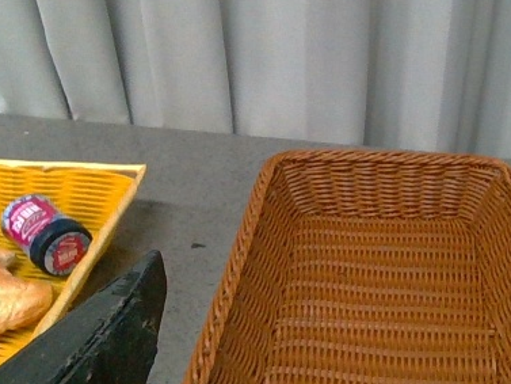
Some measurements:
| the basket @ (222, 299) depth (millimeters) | 375 |
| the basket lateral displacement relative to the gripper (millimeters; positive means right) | -85 |
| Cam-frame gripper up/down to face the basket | down |
